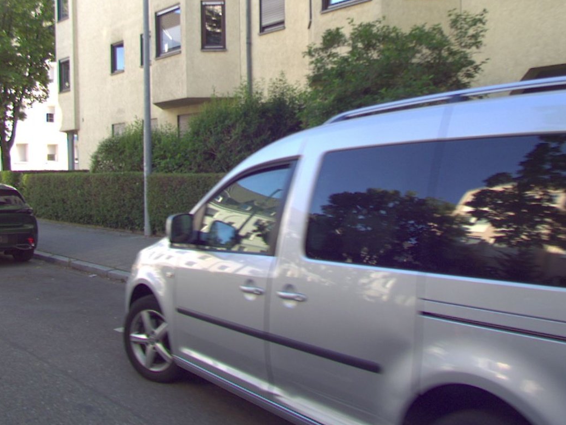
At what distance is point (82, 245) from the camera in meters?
11.2

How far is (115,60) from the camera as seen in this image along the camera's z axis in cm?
1856

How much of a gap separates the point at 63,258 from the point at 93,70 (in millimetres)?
11604

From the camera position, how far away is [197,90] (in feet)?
46.1

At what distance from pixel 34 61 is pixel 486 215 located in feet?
76.7

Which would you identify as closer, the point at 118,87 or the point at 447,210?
the point at 447,210

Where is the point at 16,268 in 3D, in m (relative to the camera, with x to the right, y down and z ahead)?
(-4.61, 0.94, 9.38)

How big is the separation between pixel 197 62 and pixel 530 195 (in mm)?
12959

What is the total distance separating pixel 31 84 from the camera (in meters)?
23.4

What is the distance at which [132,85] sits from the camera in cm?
1766

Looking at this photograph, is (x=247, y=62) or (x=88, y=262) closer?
(x=88, y=262)

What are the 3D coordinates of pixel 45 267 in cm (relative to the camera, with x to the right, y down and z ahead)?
(-420, 94, 959)

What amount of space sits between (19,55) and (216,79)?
41.5 feet

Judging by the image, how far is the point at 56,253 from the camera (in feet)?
34.0

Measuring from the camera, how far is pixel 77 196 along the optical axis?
13797 mm

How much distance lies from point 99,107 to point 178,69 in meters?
6.26

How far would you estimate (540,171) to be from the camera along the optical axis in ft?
6.40

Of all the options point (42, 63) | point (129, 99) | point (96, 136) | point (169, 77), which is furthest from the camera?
point (42, 63)

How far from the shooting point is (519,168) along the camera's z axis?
1919mm

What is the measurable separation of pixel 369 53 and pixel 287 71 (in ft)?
14.3

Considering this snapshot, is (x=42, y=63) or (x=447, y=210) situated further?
(x=42, y=63)

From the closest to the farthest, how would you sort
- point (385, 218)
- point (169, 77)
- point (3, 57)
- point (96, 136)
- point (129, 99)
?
point (385, 218)
point (169, 77)
point (129, 99)
point (96, 136)
point (3, 57)

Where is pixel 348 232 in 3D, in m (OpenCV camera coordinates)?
(0.52, 0.15, 4.45)
